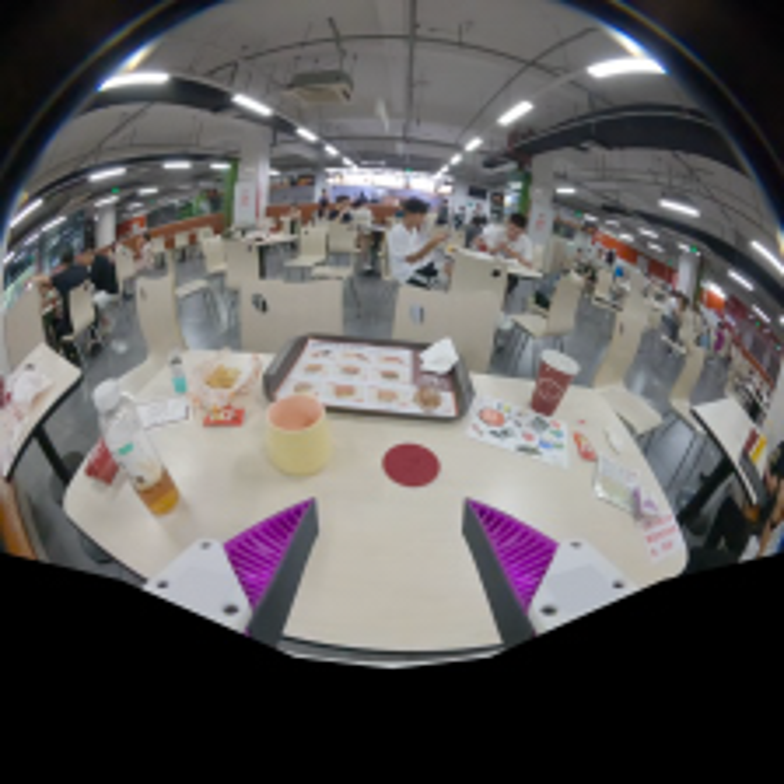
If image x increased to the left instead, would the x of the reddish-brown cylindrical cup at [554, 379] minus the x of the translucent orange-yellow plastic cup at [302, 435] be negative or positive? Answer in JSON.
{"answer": "negative"}
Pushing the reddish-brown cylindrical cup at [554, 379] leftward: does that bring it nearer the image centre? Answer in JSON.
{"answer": "yes"}
